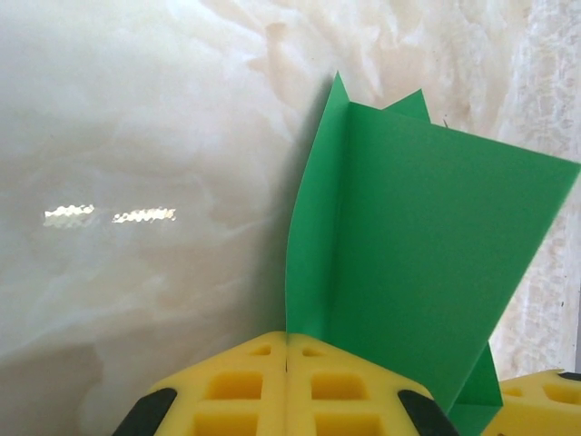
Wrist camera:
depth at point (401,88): 5.8 inches.
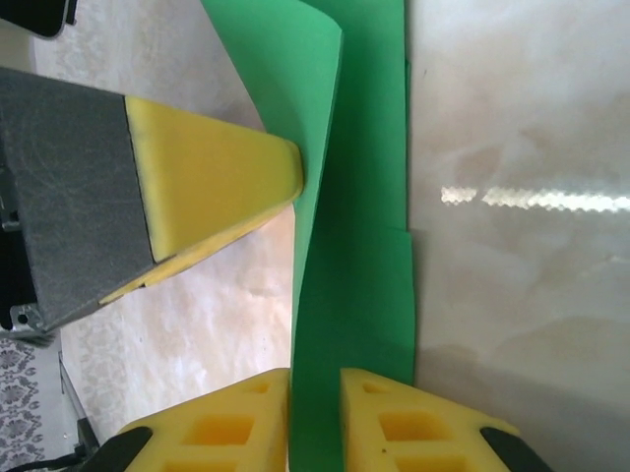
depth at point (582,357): 2.6 inches.
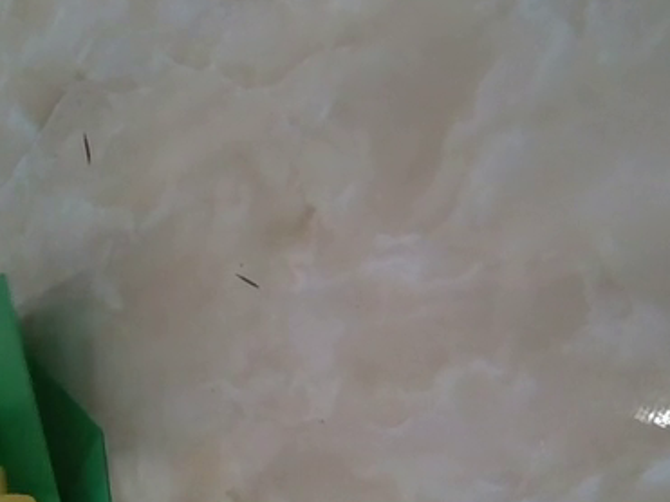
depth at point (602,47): 6.4 inches.
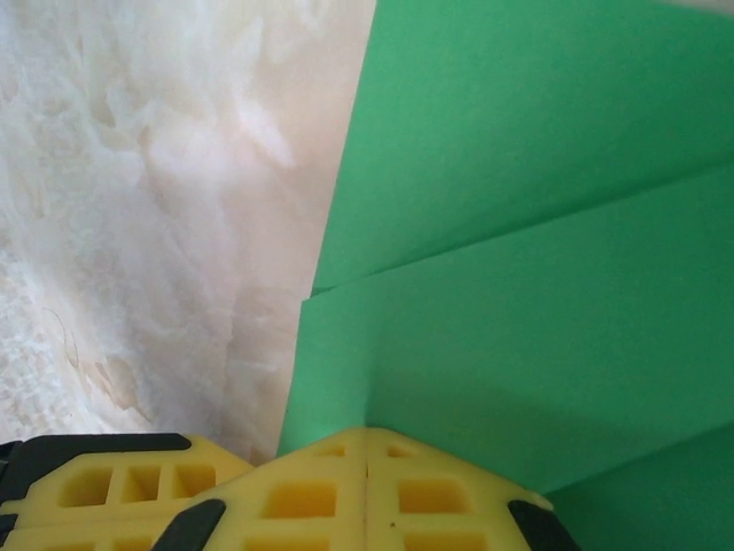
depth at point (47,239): 7.2 inches.
